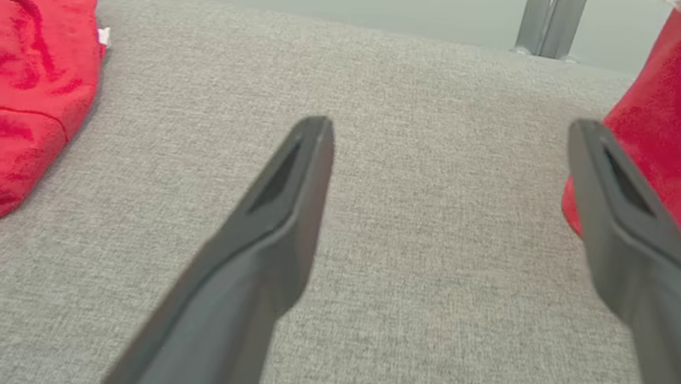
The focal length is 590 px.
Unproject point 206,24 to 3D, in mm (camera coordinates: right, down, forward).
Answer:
(-96, -121, 427)

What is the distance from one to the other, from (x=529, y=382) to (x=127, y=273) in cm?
15.8

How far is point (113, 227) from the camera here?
263 millimetres

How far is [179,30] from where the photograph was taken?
1.359ft

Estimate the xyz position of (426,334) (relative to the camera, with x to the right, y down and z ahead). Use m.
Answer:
(0.034, 0.054, 0.231)

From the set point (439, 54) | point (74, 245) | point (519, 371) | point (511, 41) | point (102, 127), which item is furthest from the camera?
point (511, 41)

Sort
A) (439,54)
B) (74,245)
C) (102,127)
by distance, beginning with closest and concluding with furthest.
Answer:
(74,245)
(102,127)
(439,54)

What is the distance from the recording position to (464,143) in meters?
0.32

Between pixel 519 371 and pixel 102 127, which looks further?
pixel 102 127

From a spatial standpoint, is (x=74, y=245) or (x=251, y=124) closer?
(x=74, y=245)

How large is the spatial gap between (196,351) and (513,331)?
187 millimetres

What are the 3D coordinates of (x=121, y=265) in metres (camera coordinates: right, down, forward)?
(-0.084, 0.027, 0.248)

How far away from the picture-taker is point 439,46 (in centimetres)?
44.1

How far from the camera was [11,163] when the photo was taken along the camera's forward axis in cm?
26.3

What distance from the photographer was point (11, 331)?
22.6cm

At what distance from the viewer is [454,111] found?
0.35m

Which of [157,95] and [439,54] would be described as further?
[439,54]

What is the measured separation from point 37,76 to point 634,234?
0.31 meters

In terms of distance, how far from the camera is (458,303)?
0.24 m

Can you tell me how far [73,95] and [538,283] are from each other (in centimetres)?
24.2

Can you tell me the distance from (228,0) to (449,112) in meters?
0.51

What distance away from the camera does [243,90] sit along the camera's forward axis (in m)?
0.35

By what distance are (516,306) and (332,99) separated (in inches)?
6.61
